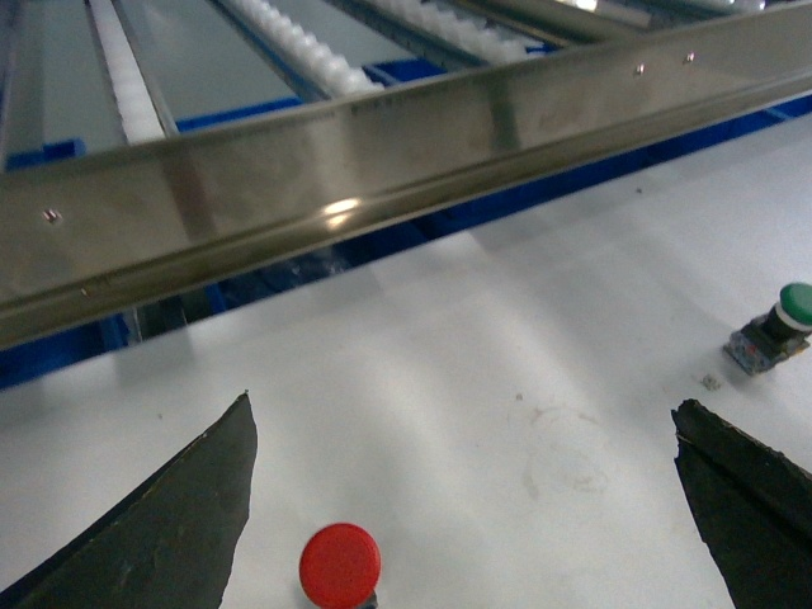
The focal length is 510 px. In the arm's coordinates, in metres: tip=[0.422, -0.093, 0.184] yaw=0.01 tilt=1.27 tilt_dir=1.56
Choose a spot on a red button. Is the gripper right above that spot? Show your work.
Red button: at (340, 563)
Going straight down, the gripper lands: below the image
Error right in the image ≈ -0.039 m
Error up in the image ≈ 0.021 m
Image right, in the arm's axes = (cos(yaw), sin(yaw)) = (cos(0.01), sin(0.01)) = (1.000, 0.010)
Image up, in the arm's axes = (-sin(yaw), cos(yaw)) = (-0.010, 1.000)
Move = error right × image right + error up × image up = -0.039 × (1.000, 0.010) + 0.021 × (-0.010, 1.000) = (-0.039, 0.021) m
Target = tip + move = (0.422, -0.093) + (-0.039, 0.021) = (0.383, -0.072) m
Length of the move = √((-0.039)² + 0.021²) = 0.044 m
Lined up (within 0.02 m)? 0.044 ≥ 0.02, so no
